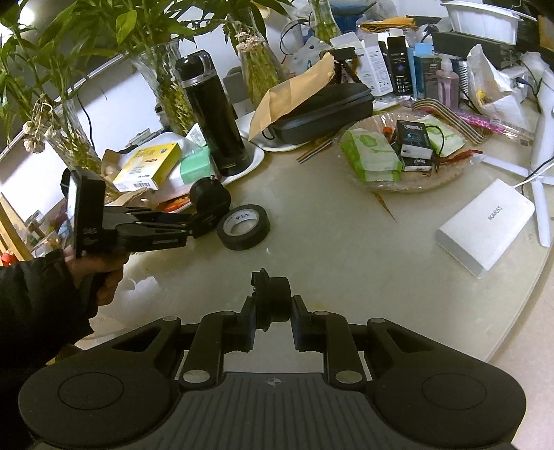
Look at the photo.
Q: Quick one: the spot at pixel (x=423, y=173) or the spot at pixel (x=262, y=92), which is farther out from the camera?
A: The spot at pixel (x=262, y=92).
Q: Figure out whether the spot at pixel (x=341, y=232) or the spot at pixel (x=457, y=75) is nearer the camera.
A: The spot at pixel (x=341, y=232).
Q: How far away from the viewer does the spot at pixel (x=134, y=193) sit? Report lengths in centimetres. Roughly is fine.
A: 38 centimeters.
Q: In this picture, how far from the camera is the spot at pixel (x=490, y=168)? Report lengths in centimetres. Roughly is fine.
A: 30 centimeters.
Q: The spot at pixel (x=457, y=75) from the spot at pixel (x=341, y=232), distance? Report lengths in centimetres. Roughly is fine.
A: 46 centimeters.
